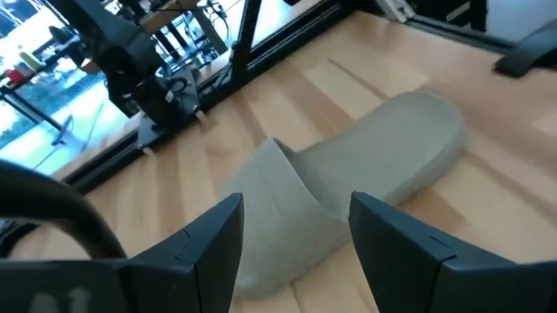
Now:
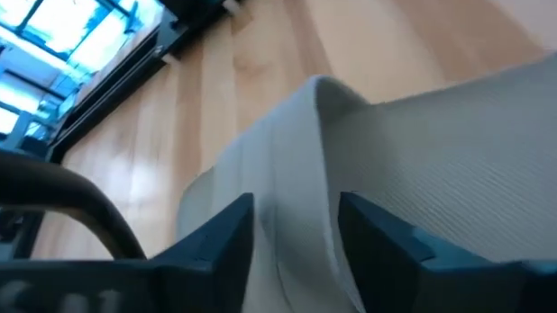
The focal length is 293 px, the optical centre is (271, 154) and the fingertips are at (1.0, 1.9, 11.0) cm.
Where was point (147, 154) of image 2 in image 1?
[130, 218]
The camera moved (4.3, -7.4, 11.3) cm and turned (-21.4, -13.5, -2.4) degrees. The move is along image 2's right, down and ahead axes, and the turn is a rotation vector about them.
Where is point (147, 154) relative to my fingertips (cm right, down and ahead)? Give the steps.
Same point in image 1: (130, 218)
Lens distortion: small
Corrected for the turn = (130, 218) rotated by (21.4, 13.5, 2.4) degrees = (209, 102)
Parallax in x = 209 − 147 = 62 px
Pixels from centre = 209 − 271 = -62 px
Depth = (focal length × move right − pixels from centre × move ahead) ÷ parallax = (293 × 4.3 − (-62) × 11.3) ÷ 62 = (1259.9 − (-700.6)) ÷ 62 = 1960.5 ÷ 62 = 31.6 cm
Right of the camera ≈ -13.5 cm
Down from the camera ≈ -0.1 cm
Offset = (right, down, depth) − fingertips = (-13.5, -0.1, 31.6) − (1.0, 1.9, 11.0) = (-14.5, -2.0, 20.6) cm
Between the fingers? no
